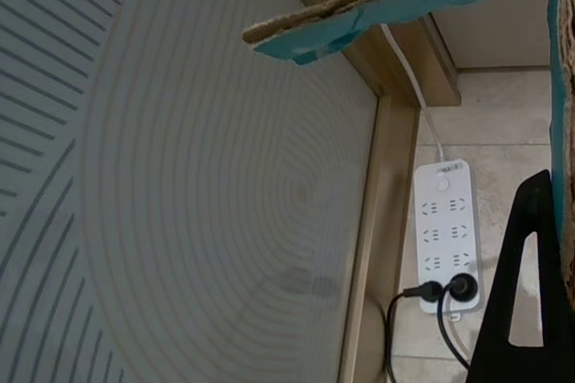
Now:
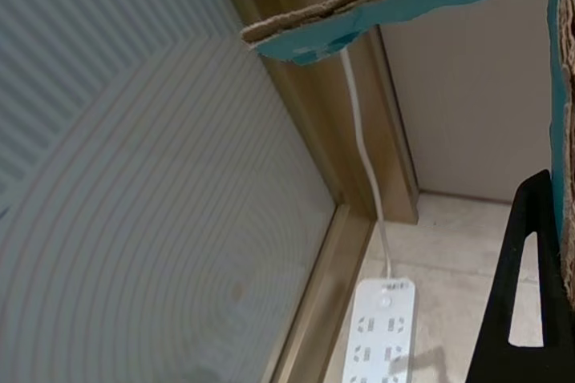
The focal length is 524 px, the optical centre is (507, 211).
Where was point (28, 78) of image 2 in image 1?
[50, 16]
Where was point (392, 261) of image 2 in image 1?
[443, 145]
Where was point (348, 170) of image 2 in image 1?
[381, 60]
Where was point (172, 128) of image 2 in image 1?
[198, 46]
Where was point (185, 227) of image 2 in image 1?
[239, 141]
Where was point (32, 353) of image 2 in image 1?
[143, 269]
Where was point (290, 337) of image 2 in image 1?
[362, 230]
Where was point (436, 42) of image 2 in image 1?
out of view
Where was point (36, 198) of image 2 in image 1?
[98, 133]
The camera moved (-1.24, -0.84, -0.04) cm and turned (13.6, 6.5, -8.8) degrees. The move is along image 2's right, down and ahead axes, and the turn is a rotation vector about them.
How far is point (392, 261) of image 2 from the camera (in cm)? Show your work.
Same point in image 1: (443, 145)
Lens distortion: small
With the camera's turn undone = (443, 145) rotated by (-13.6, -6.5, 8.8) degrees = (383, 256)
Parallax in x = 383 - 392 = -9 px, too small to triangulate
Depth by eye ≈ 81.8 cm
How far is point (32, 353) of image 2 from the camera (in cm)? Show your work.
Same point in image 1: (143, 269)
Lens distortion: small
With the camera's turn undone = (143, 269) rotated by (-13.6, -6.5, 8.8) degrees = (11, 341)
Parallax in x = 11 - 32 = -21 px
Pixels from centre = 11 - 507 = -496 px
Depth = (focal length × move right - pixels from centre × move ahead) / parallax = (524 × (-1.24) - (-496) × (-0.04)) / (-21) = (-649.76 - 19.84) / (-21) = -669.6 / (-21) = 31.9 cm
